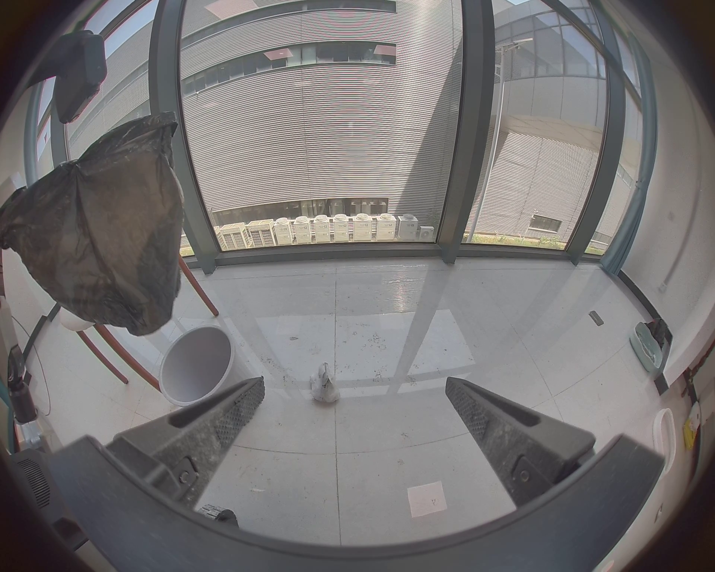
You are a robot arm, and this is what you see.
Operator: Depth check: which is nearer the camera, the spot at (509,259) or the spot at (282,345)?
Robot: the spot at (282,345)
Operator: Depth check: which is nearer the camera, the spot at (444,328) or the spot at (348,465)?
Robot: the spot at (348,465)
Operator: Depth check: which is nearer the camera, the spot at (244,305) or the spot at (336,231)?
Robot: the spot at (244,305)
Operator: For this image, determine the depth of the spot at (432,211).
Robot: 1.064 metres
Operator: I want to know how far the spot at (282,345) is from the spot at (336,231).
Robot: 0.711 metres
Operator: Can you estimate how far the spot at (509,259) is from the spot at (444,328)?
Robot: 0.952 metres
